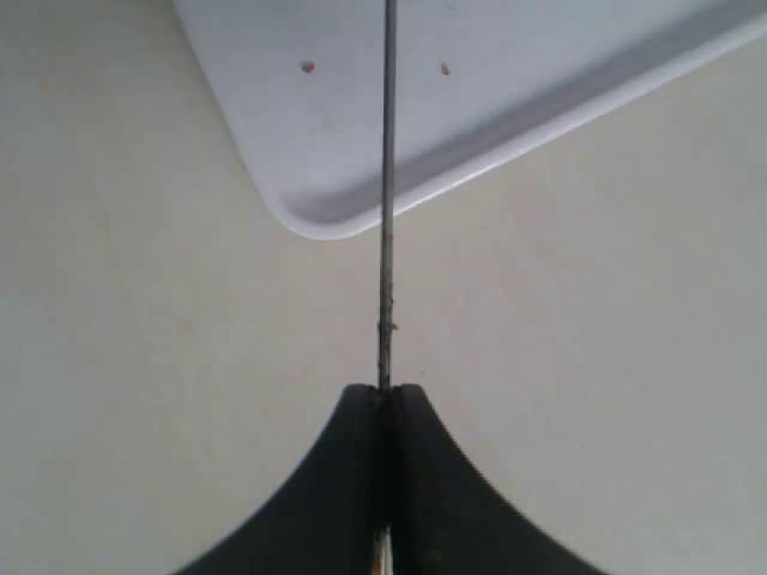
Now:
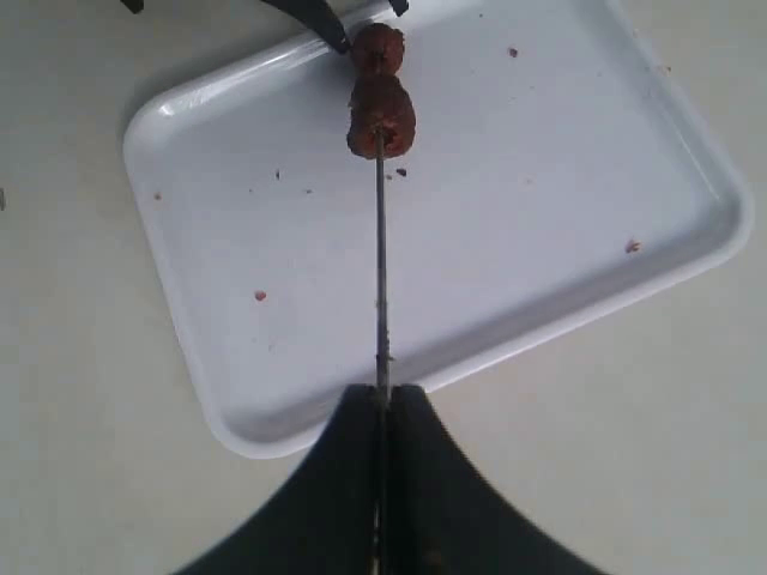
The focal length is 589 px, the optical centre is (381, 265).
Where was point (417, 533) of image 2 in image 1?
on the gripper
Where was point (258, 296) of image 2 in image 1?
[305, 68]
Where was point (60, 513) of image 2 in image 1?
[137, 300]
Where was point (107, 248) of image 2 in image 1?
[138, 32]
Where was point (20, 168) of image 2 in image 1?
out of view
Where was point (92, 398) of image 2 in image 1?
[150, 190]
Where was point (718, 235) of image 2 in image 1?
out of view
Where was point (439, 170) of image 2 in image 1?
out of view
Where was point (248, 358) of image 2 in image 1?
[302, 140]
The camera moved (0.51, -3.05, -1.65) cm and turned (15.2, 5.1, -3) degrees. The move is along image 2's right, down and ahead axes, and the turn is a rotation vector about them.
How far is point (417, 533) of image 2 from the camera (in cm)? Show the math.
In image 1: it moves with the camera, so can't triangulate
Depth ~ 6.8 cm
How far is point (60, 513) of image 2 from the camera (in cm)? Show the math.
In image 1: (137, 300)
Lens distortion: small
Corrected for the turn = (137, 300) rotated by (-15.2, -5.1, 3) degrees = (52, 453)
Parallax in y = 453 - 513 = -60 px
Pixels from centre = 453 - 265 = 188 px
Depth = (focal length * move down - pixels from centre * move ahead) / parallax = (589 * (-3.05) - 188 * (-1.65)) / (-60) = (-1796.45 - (-310.2)) / (-60) = -1486.25 / (-60) = 24.8 cm
